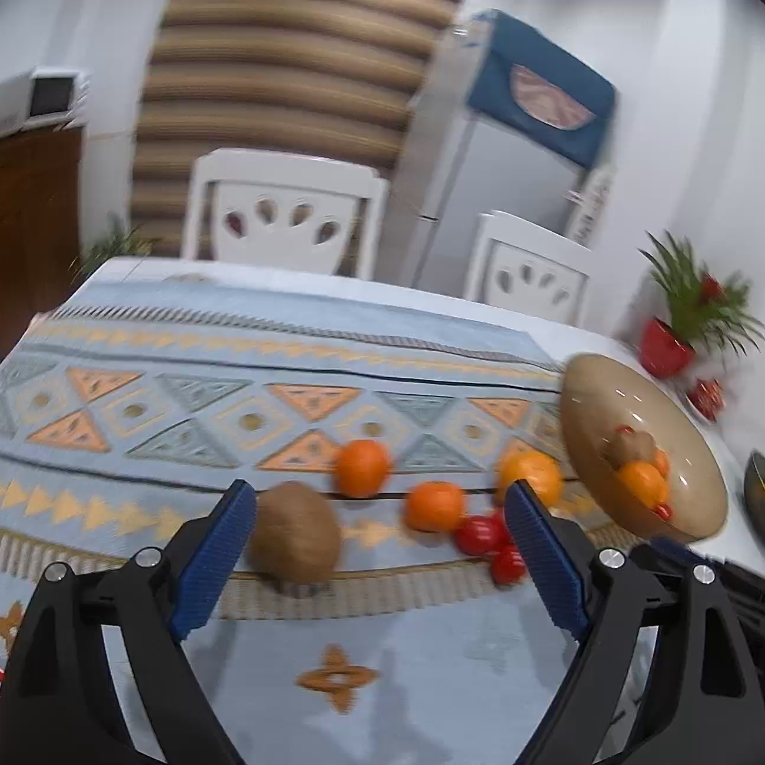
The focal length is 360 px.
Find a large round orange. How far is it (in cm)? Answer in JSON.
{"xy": [363, 463], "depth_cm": 24.0}
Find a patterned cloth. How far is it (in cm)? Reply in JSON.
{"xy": [111, 431], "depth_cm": 22.4}
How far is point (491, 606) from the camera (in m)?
0.21
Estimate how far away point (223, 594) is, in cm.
17.3
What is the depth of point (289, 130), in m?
1.31
